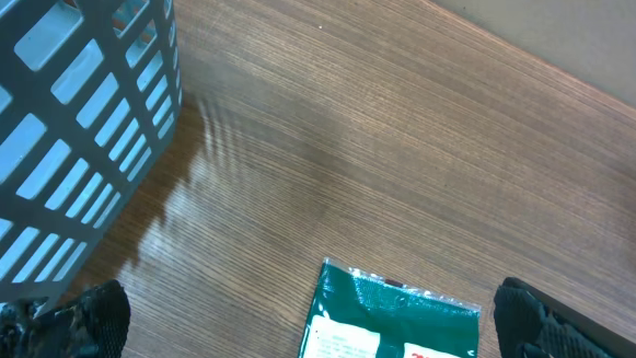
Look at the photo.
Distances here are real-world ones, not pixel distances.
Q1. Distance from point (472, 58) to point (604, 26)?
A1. Straight line: 125 mm.

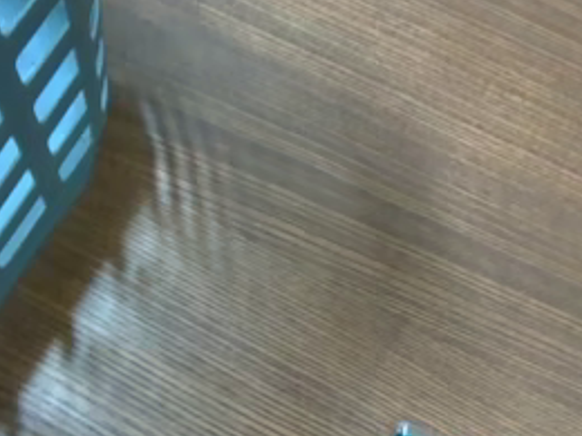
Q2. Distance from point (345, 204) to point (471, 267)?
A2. Straight line: 62 mm.

